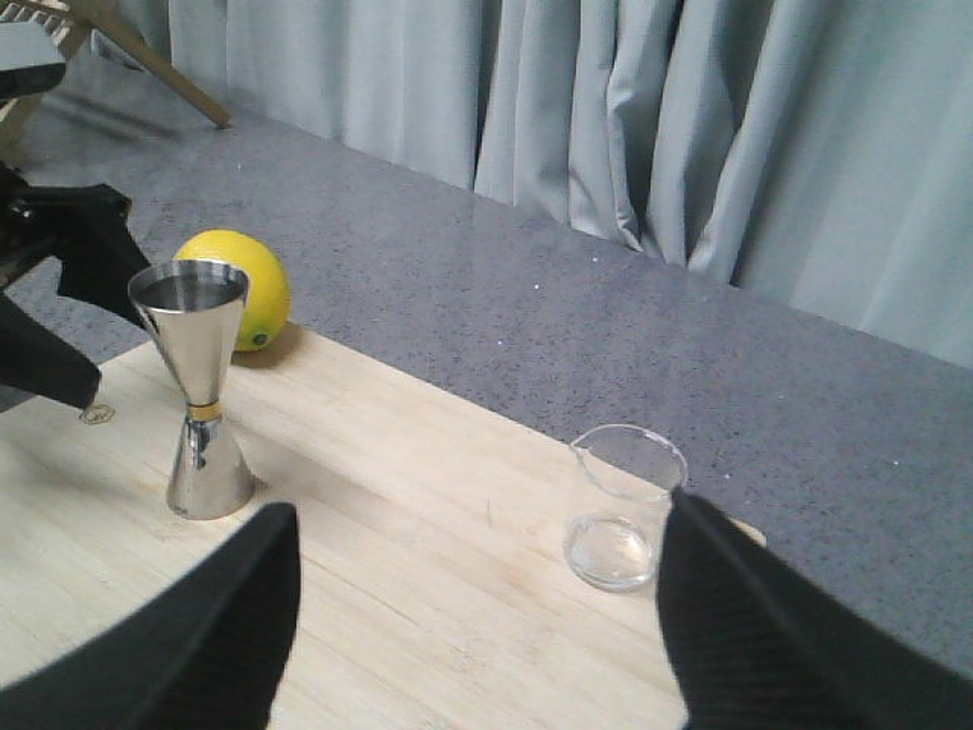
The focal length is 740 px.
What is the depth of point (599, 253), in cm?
70.0
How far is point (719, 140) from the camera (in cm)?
63.8
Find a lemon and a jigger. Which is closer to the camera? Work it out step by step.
Lemon: pixel (231, 247), depth: about 45.1 cm
Jigger: pixel (190, 303), depth: about 31.3 cm
Depths: 31.3 < 45.1
Closer: jigger
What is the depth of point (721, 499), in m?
0.430
